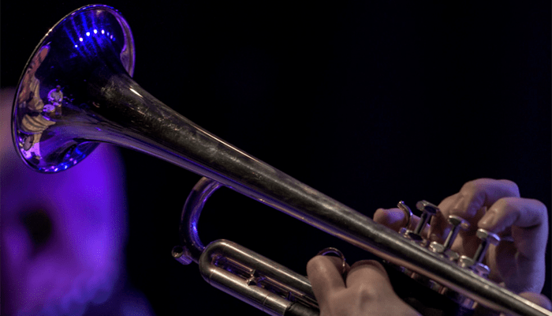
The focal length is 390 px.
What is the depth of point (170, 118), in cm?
24.1
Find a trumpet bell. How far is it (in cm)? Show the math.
Location: (75, 82)
Edges: (29, 166), (106, 6)
Size in pixels = sqrt((106 - 29)**2 + (166 - 6)**2) = 178 px
Actual size ~ 11.6 cm
Depth = focal length * actual size / size in pixels = 390 * 11.6 / 178 = 25.4 cm
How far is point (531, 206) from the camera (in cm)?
22.8
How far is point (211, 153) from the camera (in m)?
0.231
